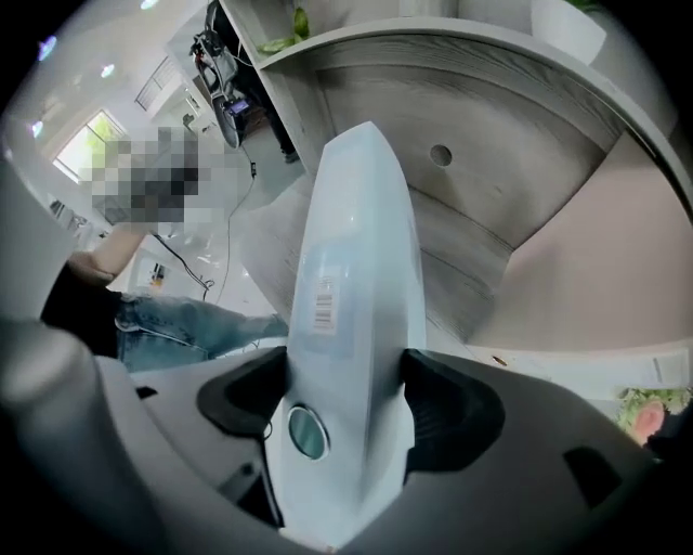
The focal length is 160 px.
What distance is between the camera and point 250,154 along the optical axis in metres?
1.857

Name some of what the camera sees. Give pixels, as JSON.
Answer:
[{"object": "barcode sticker", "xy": [323, 300]}]

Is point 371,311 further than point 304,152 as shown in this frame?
No

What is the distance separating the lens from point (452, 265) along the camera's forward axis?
302 millimetres

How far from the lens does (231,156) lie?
6.580ft

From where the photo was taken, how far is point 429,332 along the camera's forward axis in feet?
0.885

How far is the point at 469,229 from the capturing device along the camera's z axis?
0.316m

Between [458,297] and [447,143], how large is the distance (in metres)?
0.295

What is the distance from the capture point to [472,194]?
0.275 m

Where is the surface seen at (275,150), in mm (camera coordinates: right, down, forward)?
(-911, -1563, 1711)

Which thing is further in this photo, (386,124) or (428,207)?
(428,207)

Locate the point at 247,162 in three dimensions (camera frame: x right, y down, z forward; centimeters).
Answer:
(-144.9, -160.8, 190.4)

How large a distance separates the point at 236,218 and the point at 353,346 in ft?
7.319

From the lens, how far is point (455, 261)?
302mm

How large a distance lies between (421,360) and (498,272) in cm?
35.3

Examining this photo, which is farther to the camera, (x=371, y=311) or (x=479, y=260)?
(x=479, y=260)

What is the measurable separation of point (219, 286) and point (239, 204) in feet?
3.312

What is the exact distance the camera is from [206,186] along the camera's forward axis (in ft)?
6.591
